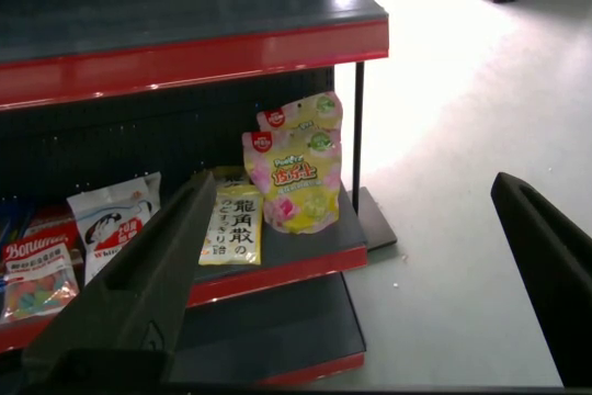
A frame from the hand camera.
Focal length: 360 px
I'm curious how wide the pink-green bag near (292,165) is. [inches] 6.1 in.
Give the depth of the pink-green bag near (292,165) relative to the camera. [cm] 64.3 cm.
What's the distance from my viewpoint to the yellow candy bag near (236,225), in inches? 28.1 in.
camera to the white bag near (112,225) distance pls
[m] 0.690 m.
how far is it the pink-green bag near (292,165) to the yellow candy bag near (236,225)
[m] 0.178 m.
